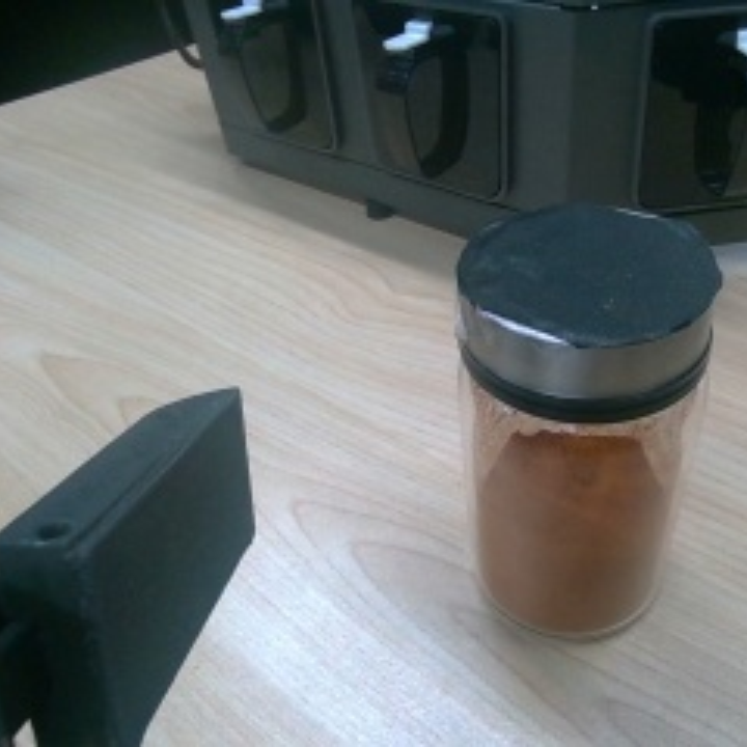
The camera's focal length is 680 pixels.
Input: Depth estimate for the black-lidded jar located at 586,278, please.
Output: I'd estimate 15.1 centimetres.
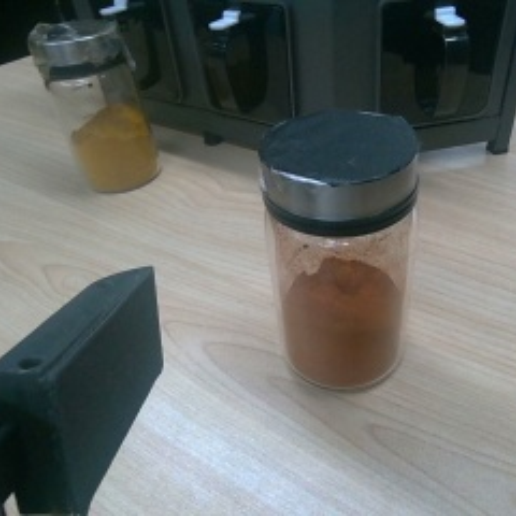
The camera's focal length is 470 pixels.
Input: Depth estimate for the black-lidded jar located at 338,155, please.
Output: I'd estimate 16.6 centimetres.
